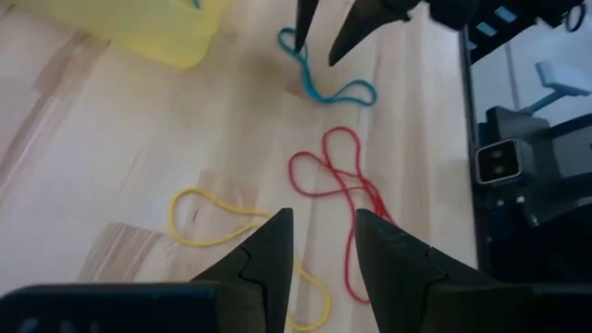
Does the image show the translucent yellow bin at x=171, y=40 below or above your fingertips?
above
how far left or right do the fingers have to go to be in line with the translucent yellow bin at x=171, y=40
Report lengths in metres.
left: 0.108 m
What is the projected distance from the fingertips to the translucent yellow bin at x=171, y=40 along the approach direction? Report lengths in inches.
5.9 in
